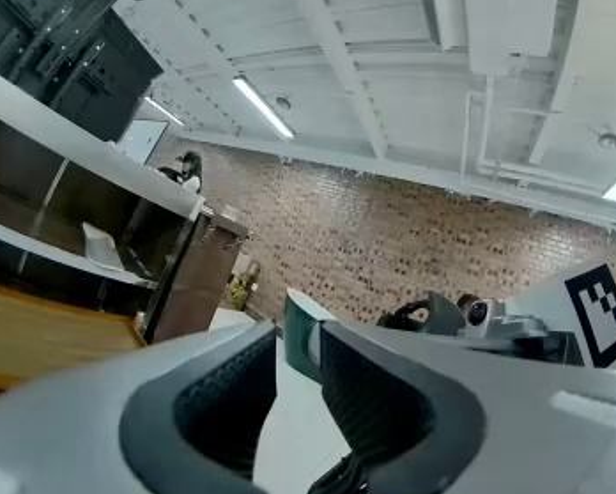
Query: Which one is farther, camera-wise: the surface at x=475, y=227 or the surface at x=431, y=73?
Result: The surface at x=475, y=227.
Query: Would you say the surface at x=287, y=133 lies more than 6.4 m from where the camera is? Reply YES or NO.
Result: NO.
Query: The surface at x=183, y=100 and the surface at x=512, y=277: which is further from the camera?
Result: The surface at x=183, y=100.
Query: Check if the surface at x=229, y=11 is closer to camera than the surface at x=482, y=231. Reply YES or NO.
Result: YES.
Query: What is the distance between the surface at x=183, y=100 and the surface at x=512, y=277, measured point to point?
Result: 6.17 m.
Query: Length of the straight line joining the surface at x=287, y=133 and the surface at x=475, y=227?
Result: 2.71 m.
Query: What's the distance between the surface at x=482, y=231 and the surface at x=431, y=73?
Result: 1.83 m.
